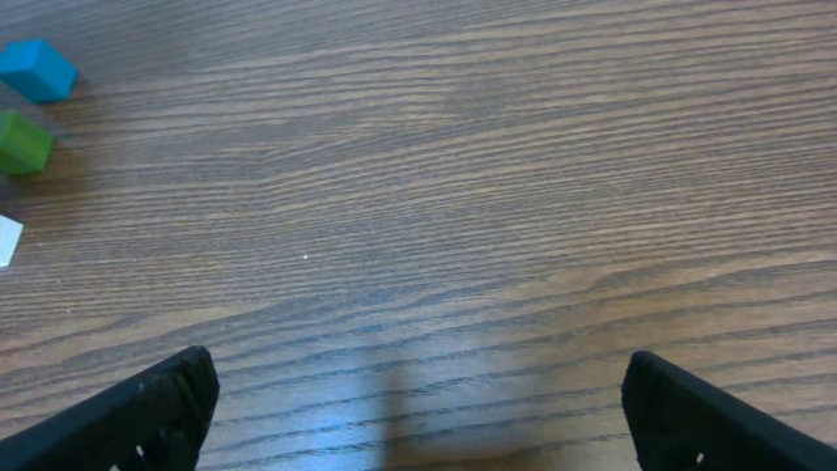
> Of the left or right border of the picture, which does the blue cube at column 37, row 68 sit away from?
right
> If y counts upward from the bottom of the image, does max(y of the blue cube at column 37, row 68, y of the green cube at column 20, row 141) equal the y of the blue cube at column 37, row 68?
yes
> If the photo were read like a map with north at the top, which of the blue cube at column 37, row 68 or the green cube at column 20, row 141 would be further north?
the blue cube
